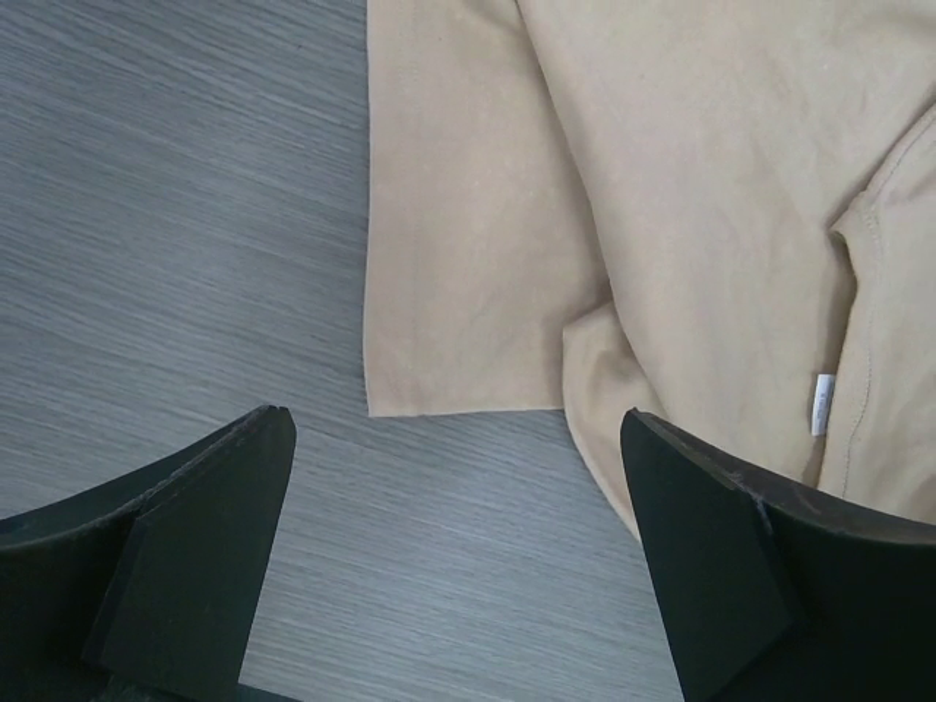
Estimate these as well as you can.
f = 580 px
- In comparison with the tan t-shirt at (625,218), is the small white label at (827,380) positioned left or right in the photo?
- Right
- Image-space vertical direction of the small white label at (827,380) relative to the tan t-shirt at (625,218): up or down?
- Down
